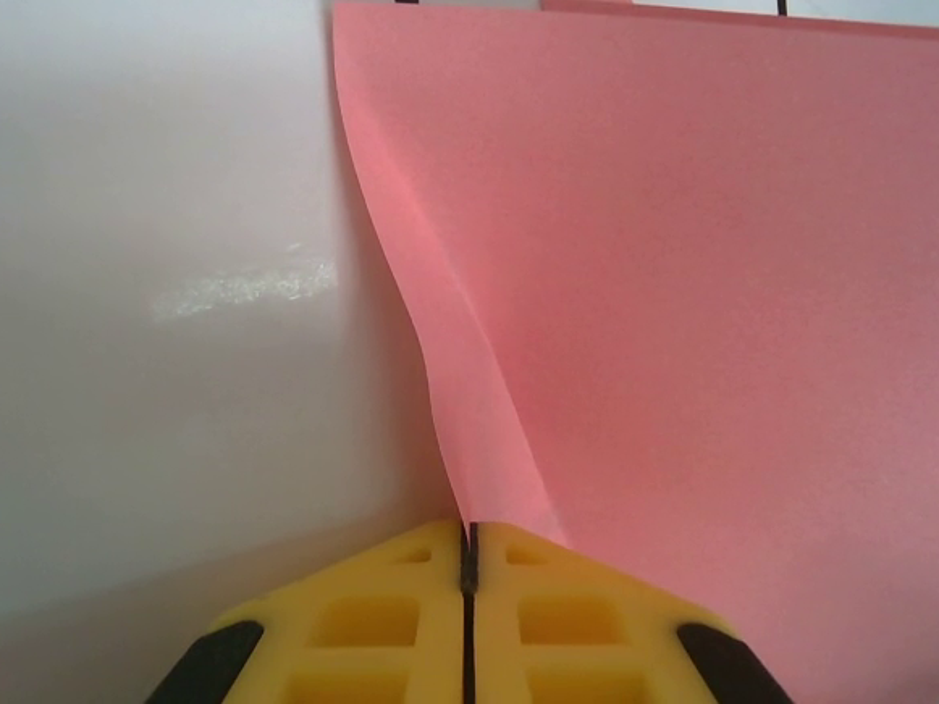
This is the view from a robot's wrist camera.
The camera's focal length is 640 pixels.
To line up with the pink paper at column 681, row 243, the gripper must shift right.
In the pointing direction, the distance still to close between the jaws and the pink paper at column 681, row 243 is 4 cm.
